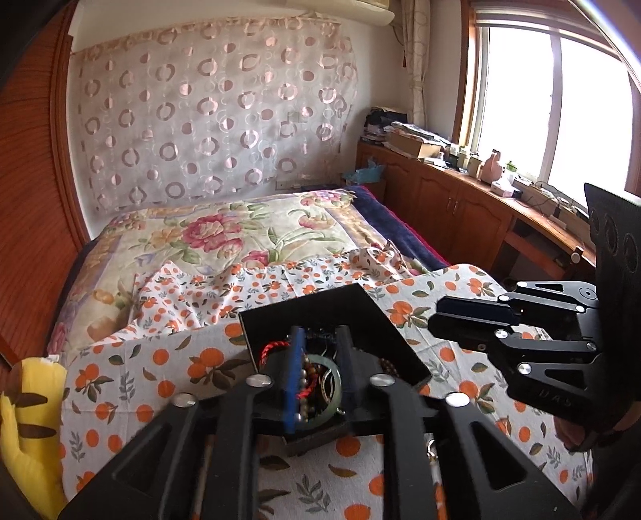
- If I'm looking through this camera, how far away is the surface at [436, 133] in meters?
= 1.63
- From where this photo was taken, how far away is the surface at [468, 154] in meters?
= 1.37
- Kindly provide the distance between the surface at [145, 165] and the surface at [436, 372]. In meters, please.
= 2.07
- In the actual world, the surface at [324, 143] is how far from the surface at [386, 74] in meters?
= 0.94
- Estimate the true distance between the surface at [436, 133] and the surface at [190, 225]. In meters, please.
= 1.92
